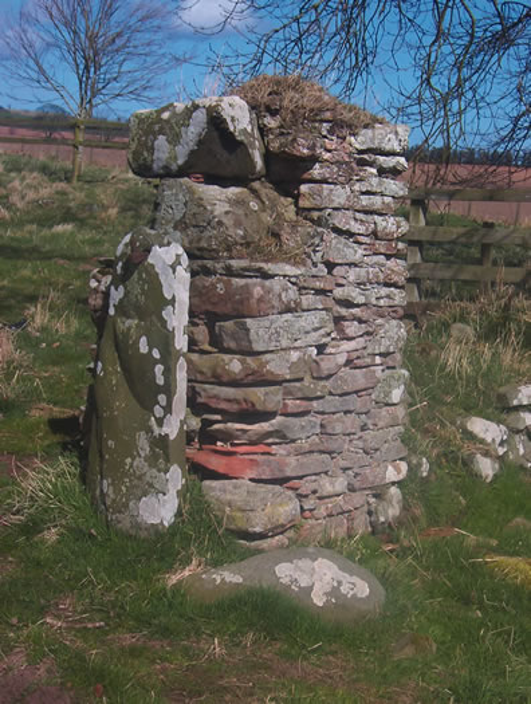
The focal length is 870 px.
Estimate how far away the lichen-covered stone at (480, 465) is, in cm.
701.2
